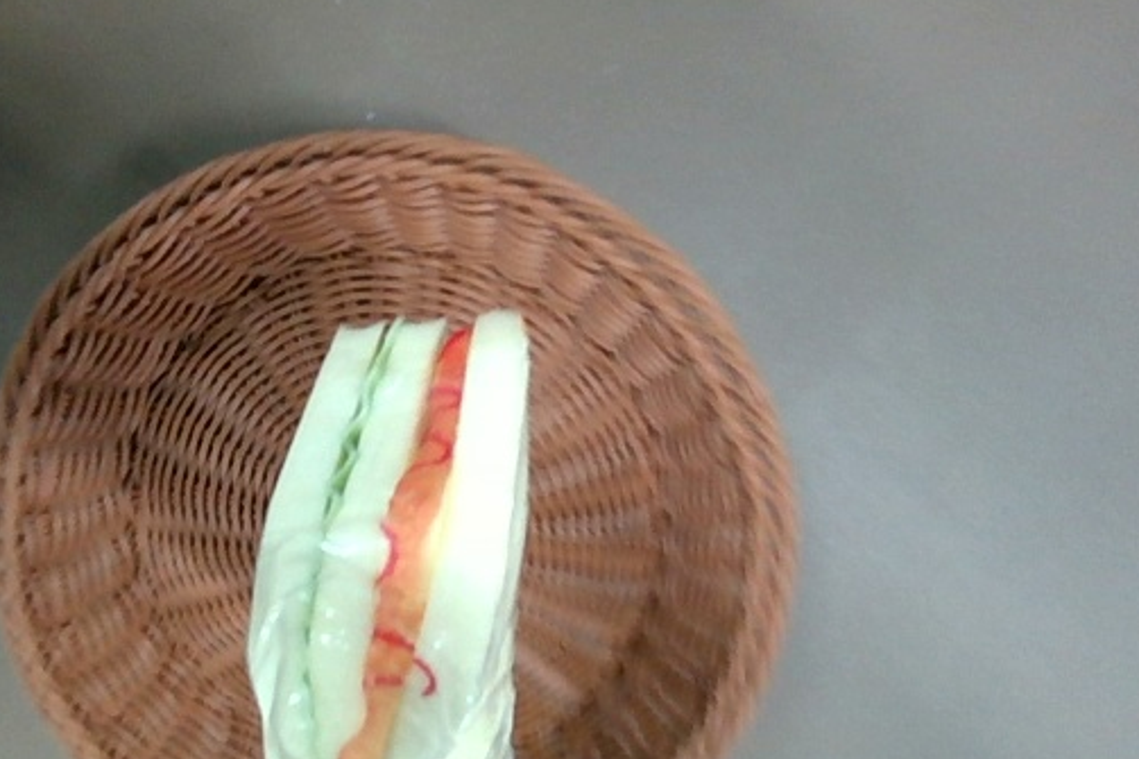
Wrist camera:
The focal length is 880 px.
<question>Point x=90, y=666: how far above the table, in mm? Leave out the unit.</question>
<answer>39</answer>
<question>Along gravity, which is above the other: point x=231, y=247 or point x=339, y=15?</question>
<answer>point x=231, y=247</answer>
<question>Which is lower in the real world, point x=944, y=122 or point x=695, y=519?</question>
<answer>point x=944, y=122</answer>
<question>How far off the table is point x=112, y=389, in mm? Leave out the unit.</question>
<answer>26</answer>
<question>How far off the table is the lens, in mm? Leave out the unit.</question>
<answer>348</answer>
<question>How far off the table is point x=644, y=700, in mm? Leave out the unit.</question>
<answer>31</answer>
